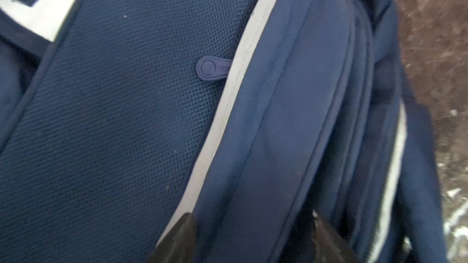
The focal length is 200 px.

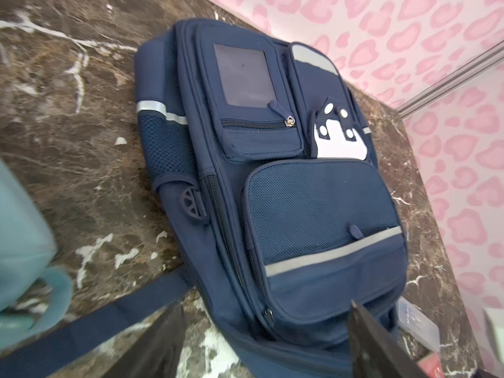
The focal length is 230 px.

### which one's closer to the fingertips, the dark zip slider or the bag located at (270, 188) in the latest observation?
bag

